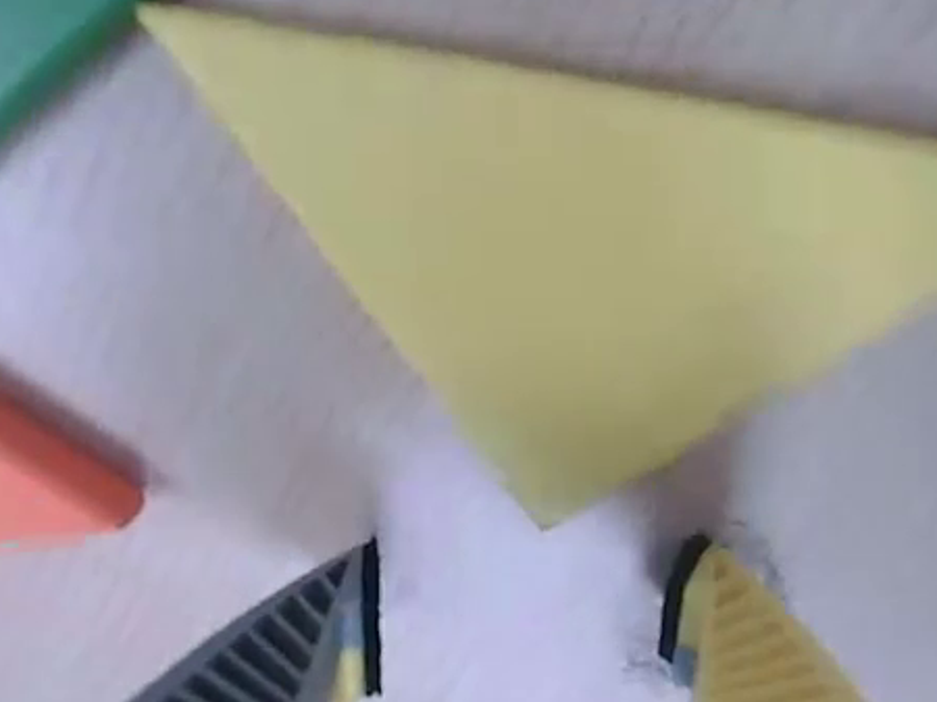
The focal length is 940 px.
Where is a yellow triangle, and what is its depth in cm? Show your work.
Location: (602, 261)
Edge pixels: (548, 522), (626, 87)
Span in pixels = √((626 − 548)² + (522 − 87)²) = 442 px
Real span ≈ 5.1 cm
Distance from the camera = focal length × real span ÷ span in pixels = 940 × 5.1 ÷ 442 = 10.8 cm
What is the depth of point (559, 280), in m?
0.105
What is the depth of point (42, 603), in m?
0.131
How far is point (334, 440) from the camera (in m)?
0.118
